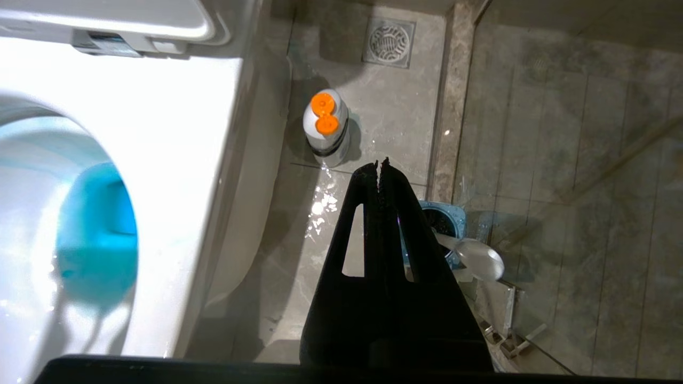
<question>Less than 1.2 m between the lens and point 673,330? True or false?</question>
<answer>true</answer>
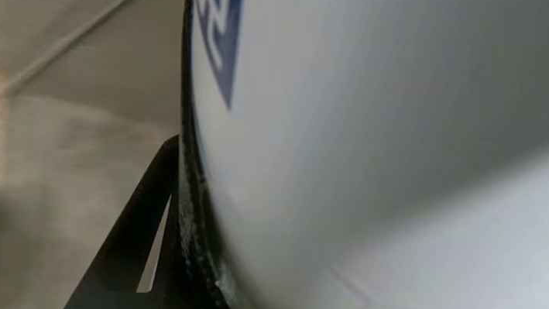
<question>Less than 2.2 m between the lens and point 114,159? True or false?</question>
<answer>true</answer>
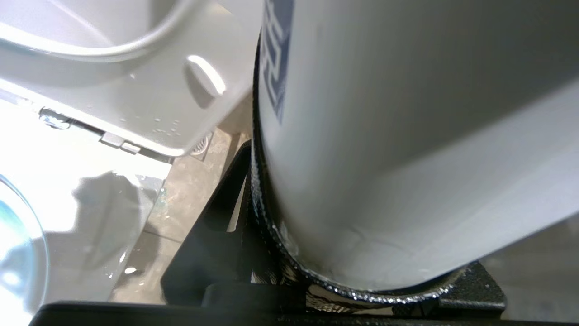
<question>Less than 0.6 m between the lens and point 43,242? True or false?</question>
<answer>true</answer>
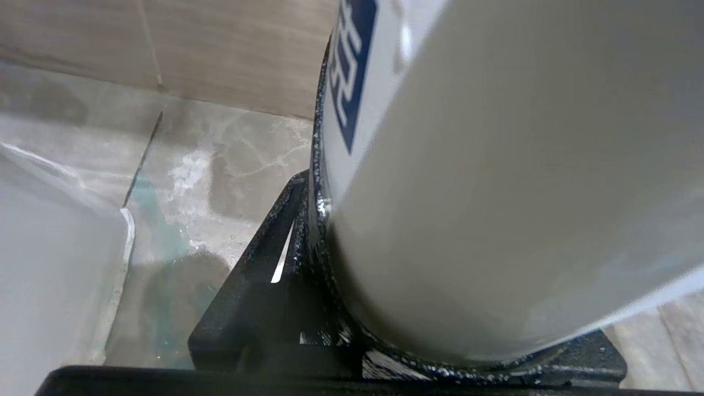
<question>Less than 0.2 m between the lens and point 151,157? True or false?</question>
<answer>false</answer>
